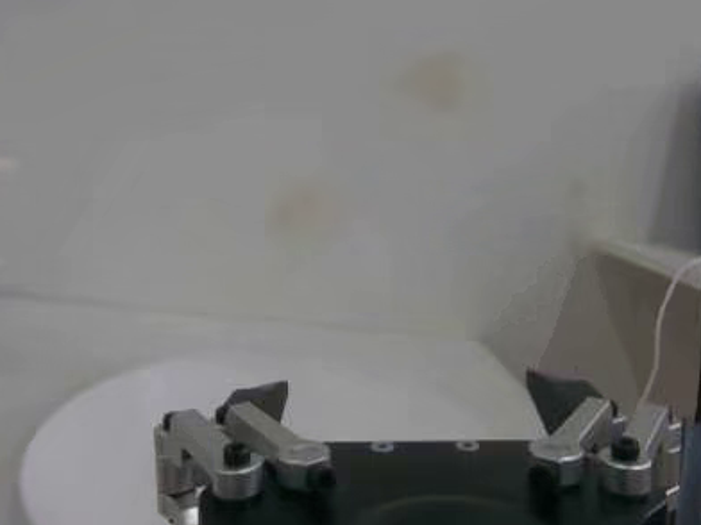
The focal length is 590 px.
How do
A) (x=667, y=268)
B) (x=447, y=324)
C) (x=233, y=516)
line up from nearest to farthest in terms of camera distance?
(x=233, y=516)
(x=667, y=268)
(x=447, y=324)

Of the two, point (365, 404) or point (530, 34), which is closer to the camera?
point (365, 404)

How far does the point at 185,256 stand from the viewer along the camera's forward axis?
0.74m

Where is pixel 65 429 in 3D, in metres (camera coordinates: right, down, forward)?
(-0.187, 0.110, 0.398)

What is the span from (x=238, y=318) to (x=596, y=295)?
1.631 ft

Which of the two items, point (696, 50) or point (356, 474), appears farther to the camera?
point (696, 50)

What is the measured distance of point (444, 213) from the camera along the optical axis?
78.3 cm

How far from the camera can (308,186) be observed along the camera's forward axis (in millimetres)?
752

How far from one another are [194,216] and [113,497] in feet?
1.43

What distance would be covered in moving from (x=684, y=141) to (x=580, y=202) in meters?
0.18

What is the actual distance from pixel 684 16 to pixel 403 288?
54.2 cm

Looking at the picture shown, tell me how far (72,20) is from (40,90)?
8.9cm

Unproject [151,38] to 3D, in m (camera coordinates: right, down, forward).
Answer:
(-0.234, -0.265, 0.701)

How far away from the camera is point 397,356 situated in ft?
2.29

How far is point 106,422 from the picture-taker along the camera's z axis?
1.401 ft

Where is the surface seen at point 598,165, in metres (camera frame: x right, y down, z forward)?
(0.346, -0.136, 0.801)

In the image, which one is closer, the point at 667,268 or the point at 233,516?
the point at 233,516

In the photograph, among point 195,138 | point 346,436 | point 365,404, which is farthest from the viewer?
point 195,138

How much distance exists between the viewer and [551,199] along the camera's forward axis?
2.623ft

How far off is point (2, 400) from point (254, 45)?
47.0 centimetres

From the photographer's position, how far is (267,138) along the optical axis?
73.6 cm

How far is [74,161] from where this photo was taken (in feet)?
2.34

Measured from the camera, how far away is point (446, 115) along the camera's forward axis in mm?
762
